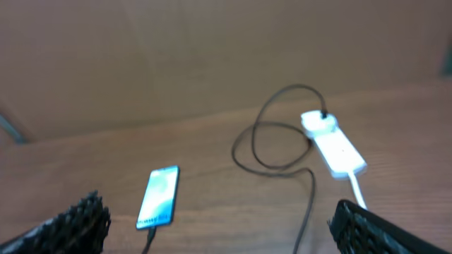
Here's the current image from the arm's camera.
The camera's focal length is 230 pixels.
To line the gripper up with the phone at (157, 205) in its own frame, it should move 0.141 m left and 0.280 m down.
